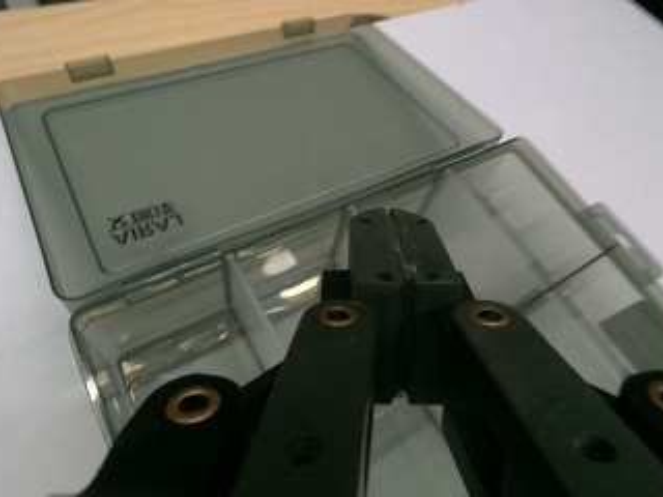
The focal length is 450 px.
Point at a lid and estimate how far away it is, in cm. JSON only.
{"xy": [173, 158], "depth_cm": 20.3}
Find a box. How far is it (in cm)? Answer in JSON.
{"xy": [208, 152], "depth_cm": 21.0}
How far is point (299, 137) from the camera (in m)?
0.226
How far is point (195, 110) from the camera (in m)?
0.221
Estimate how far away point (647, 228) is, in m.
0.256
